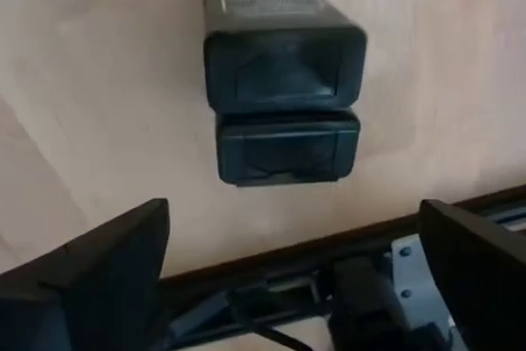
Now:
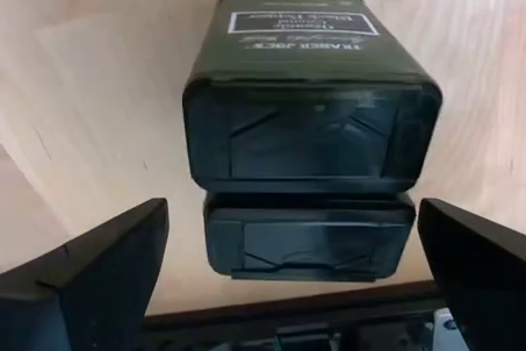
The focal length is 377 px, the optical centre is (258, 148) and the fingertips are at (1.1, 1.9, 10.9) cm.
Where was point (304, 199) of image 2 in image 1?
[285, 115]
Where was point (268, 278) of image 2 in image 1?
[263, 183]
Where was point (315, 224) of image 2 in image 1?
[293, 135]
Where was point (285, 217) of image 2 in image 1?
[272, 131]
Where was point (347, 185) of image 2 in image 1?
[313, 103]
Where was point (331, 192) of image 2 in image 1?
[303, 109]
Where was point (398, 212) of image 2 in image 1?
[348, 122]
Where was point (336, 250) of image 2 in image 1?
[308, 156]
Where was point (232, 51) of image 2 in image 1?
[230, 18]
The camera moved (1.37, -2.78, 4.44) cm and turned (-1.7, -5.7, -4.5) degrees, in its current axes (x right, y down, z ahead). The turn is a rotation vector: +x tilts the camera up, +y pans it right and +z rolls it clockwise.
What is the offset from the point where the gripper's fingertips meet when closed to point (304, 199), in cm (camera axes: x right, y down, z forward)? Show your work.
Same point in image 1: (285, 115)
Lens distortion: small
Corrected for the turn = (285, 115) rotated by (1.7, 5.7, 4.5) degrees = (326, 107)
Parallax in y = 107 - 199 = -92 px
Pixels from centre = 107 - 148 = -41 px
Depth = (focal length * move down - pixels from centre * move ahead) / parallax = (377 * (-2.78) - (-41) * 4.44) / (-92) = (-1048.06 - (-182.04)) / (-92) = -866.02 / (-92) = 9.4 cm
Right of the camera = (x - centre x) * depth / focal length = (304 - 258) * 9.4 / 377 = 1.1 cm
Down from the camera = (y - centre y) * depth / focal length = (199 - 148) * 9.4 / 377 = 1.3 cm
From the fingertips = (right, down, depth) - fingertips = (1.1, 1.3, 9.4) - (1.1, 1.9, 10.9) = (0.0, -0.6, -1.5) cm
Would the fingertips close on that exact spot? maybe
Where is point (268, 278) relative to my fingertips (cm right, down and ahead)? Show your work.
Same point in image 1: (263, 183)
Lens distortion: small
Corrected for the turn = (263, 183) rotated by (1.7, 5.7, 4.5) degrees = (298, 174)
Parallax in y = 174 - 278 = -104 px
Pixels from centre = 174 - 148 = 26 px
Depth = (focal length * move down - pixels from centre * move ahead) / parallax = (377 * (-2.78) - 26 * 4.44) / (-104) = (-1048.06 - 115.44) / (-104) = -1163.5 / (-104) = 11.2 cm
Right of the camera = (x - centre x) * depth / focal length = (268 - 258) * 11.2 / 377 = 0.3 cm
Down from the camera = (y - centre y) * depth / focal length = (278 - 148) * 11.2 / 377 = 3.9 cm
From the fingertips = (right, down, depth) - fingertips = (0.3, 3.9, 11.2) - (1.1, 1.9, 10.9) = (-0.8, 2.0, 0.3) cm
Would the fingertips close on that exact spot? no
